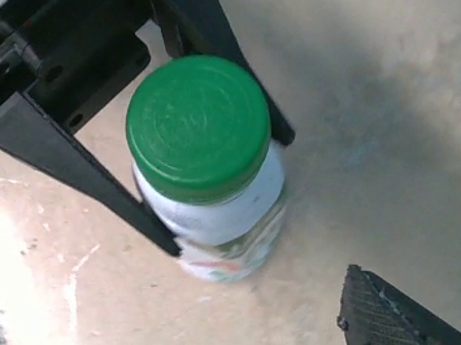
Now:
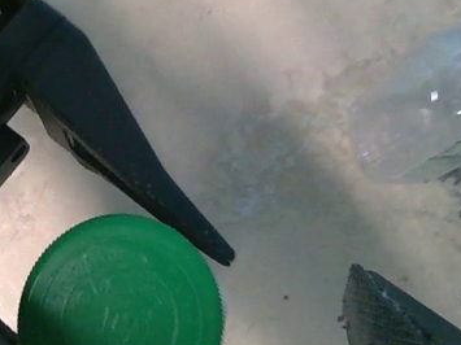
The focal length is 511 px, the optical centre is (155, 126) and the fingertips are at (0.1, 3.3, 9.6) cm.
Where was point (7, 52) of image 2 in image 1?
out of view
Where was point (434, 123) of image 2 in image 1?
out of view
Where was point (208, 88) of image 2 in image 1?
[320, 51]
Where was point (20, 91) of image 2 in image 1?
out of view
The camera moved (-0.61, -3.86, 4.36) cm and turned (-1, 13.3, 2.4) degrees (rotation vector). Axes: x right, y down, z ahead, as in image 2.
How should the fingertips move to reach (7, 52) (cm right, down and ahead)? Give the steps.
Match in image 1: out of view, so can't triangulate
Estimated depth: about 12.4 cm
Right of the camera = (x - centre x) * depth / focal length = (7 - 155) * 12.4 / 511 = -3.6 cm
Down from the camera = (y - centre y) * depth / focal length = (52 - 126) * 12.4 / 511 = -1.8 cm
From the fingertips = (right, down, depth) - fingertips = (-3.6, -1.8, 12.4) - (0.1, 3.3, 9.6) = (-3.7, -5.1, 2.8) cm
Between the fingers? no
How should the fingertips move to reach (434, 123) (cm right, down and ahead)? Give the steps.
Match in image 1: out of view, so can't triangulate
Estimated depth: about 24.7 cm
Right of the camera = (x - centre x) * depth / focal length = (434 - 155) * 24.7 / 511 = 13.5 cm
Down from the camera = (y - centre y) * depth / focal length = (123 - 126) * 24.7 / 511 = -0.1 cm
From the fingertips = (right, down, depth) - fingertips = (13.5, -0.1, 24.7) - (0.1, 3.3, 9.6) = (13.4, -3.4, 15.1) cm
Between the fingers? no
